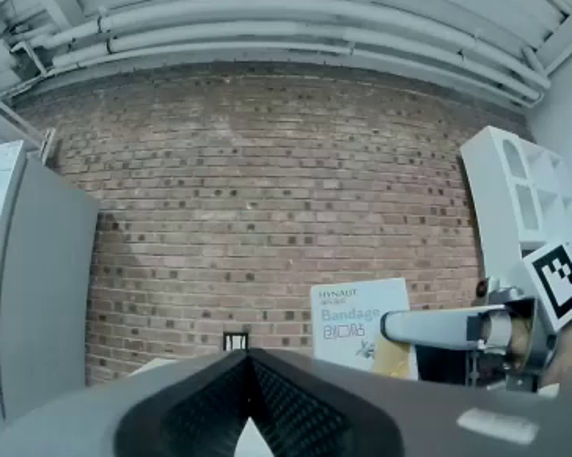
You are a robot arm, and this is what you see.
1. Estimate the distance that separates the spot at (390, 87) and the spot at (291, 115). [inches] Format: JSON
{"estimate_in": 31.9}
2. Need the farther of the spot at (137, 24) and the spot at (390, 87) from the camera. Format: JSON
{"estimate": "spot at (390, 87)"}
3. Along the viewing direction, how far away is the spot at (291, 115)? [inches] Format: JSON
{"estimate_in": 52.1}
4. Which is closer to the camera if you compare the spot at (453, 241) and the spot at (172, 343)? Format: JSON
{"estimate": "spot at (172, 343)"}
